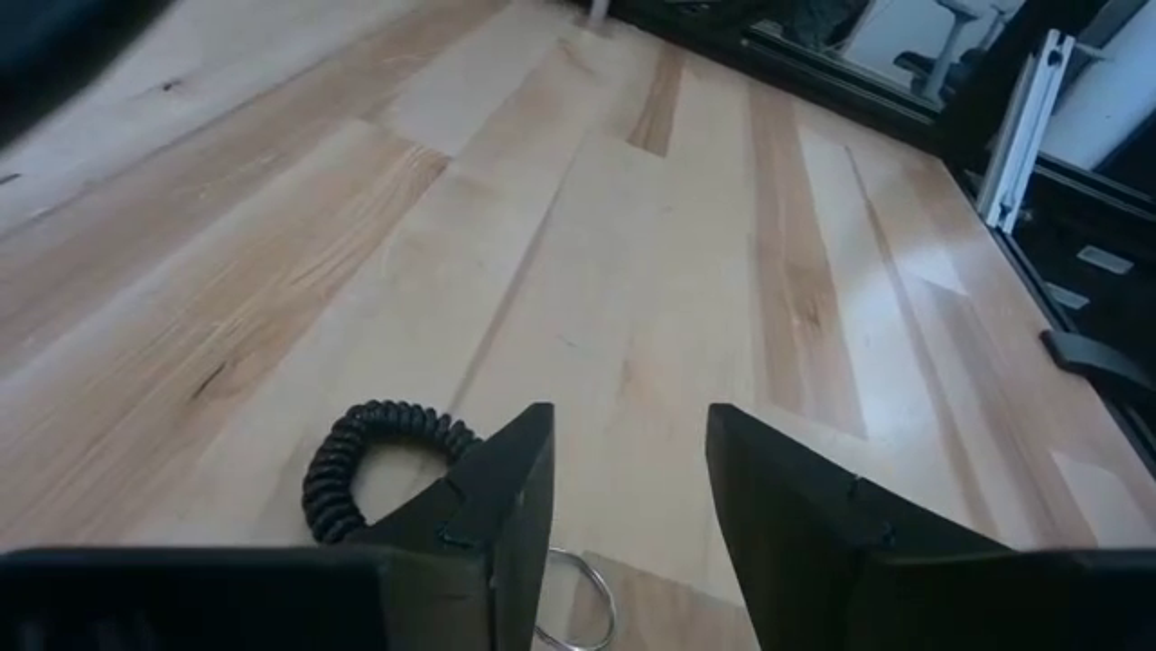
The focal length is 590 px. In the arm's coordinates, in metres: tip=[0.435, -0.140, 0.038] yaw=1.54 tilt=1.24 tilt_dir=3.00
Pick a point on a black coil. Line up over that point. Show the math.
Black coil: at (374, 422)
Going straight down, the gripper lands at: (564, 560)
Gap right in the image: about -0.051 m
Gap up in the image: about 0.023 m
Image right, in the arm's axes = (cos(yaw), sin(yaw)) = (cos(1.54), sin(1.54)) = (0.031, 1.000)
Image up, in the arm's axes = (-sin(yaw), cos(yaw)) = (-1.000, 0.031)
Move = gap right * image right + gap up * image up = -0.051 * (0.031, 1.000) + 0.023 * (-1.000, 0.031) = (-0.025, -0.050) m
Target = tip + move = (0.435, -0.140) + (-0.025, -0.050) = (0.410, -0.190) m
Length of the move = sqrt((-0.025)^2 + (-0.050)^2) = 0.056 m
Lined up before the move (within 0.02 m)? 0.056 >= 0.02, so no
